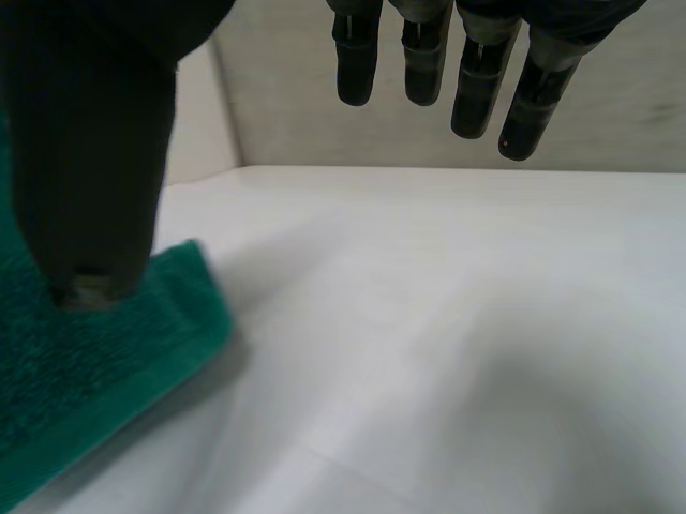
Q: Is it more than 5 in from the camera to the point at (527, 366)?
A: yes
Q: Could you estimate how far the point at (666, 99) is from the camera?
A: I'd say 19.3 in.
Q: From where this photo was taken, how far away is the point at (637, 206)?
A: 16.7 in from the camera.
Q: Which lies at the greater depth: the point at (620, 198) or the point at (296, 429)?
A: The point at (620, 198).
Q: From where this photo was taken, how far away is the point at (637, 55)?
A: About 19.3 in.
Q: Please tell me the depth of the point at (651, 111) as seen from the camera.
A: That's 19.8 in.
Q: How far apart, point to point, are the point at (666, 99) and the point at (637, 55)?
A: About 2.4 in.
